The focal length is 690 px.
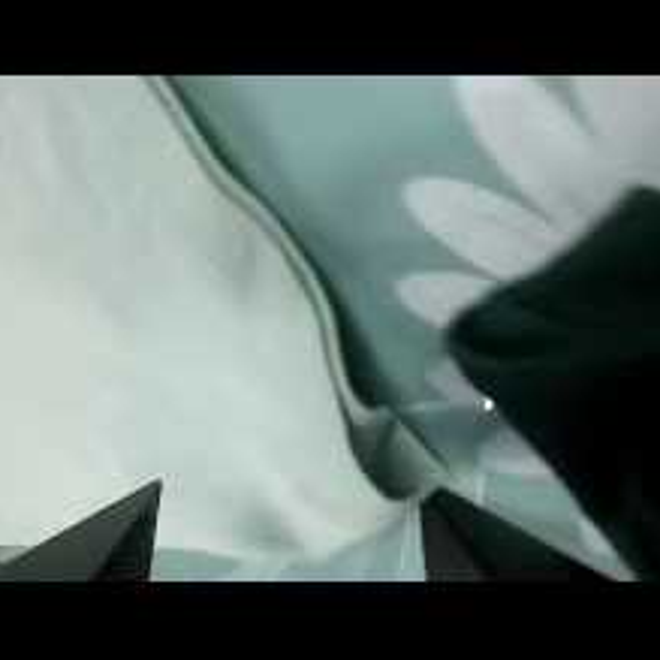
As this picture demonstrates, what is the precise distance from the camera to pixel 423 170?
0.136m

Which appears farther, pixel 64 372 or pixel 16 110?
pixel 64 372

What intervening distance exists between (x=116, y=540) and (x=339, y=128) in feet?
0.331

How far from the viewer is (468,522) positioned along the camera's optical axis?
0.535ft

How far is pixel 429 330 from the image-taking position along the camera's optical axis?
161 millimetres

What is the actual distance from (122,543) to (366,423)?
0.072m

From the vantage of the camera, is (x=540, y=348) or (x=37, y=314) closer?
(x=540, y=348)

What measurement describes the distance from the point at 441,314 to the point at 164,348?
0.097 meters

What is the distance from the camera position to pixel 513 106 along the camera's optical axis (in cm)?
12.1

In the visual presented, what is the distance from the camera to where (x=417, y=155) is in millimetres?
135

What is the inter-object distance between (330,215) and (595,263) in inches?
2.16

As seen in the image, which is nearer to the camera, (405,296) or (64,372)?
(405,296)

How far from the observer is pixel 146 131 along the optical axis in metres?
0.163

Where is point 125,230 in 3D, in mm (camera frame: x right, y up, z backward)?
(-57, 28, -189)

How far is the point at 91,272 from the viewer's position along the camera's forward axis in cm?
20.8

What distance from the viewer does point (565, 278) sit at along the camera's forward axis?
0.136 metres

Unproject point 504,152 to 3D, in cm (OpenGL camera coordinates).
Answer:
(3.1, 3.1, -12.7)

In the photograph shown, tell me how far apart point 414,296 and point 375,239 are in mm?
16

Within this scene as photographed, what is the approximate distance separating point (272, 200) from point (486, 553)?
91 mm

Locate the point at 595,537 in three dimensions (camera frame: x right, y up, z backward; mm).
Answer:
(67, -53, -178)

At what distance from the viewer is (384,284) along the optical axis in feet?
0.519
